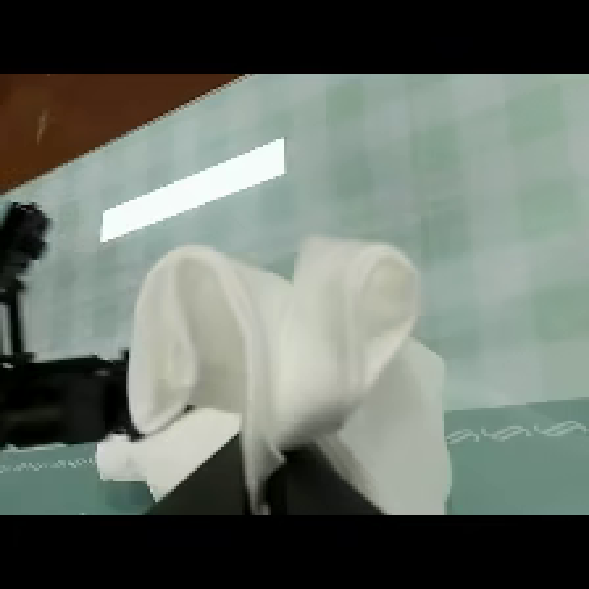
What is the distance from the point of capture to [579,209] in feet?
1.384

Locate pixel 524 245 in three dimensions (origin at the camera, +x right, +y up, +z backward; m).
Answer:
(0.195, 0.059, -0.438)

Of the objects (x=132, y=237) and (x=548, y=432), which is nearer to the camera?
(x=548, y=432)

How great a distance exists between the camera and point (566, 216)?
0.426 m

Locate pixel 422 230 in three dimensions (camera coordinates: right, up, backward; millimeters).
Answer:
(134, 79, -486)

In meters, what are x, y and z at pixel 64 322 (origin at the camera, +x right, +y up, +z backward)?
(-0.233, 0.007, -0.733)

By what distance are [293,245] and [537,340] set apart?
0.228m

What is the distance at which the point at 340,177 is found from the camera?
54.6 cm

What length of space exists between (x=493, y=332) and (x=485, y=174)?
0.126 meters

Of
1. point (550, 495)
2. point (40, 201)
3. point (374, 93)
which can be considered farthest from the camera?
point (40, 201)

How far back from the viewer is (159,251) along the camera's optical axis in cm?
66.6

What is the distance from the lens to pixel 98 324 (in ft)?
2.283

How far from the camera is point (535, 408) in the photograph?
41.1 centimetres

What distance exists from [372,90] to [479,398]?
0.977 feet

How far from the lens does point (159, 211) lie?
683mm

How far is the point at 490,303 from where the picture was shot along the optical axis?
1.455ft

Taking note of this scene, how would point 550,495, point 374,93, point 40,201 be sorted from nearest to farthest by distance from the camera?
point 550,495, point 374,93, point 40,201

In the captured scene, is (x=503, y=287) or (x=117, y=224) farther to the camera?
(x=117, y=224)

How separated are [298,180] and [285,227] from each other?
0.048 m

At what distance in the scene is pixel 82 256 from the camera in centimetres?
74.3

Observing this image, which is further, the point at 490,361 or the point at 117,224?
the point at 117,224

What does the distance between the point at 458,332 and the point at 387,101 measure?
0.227m

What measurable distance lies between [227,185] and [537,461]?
0.395m
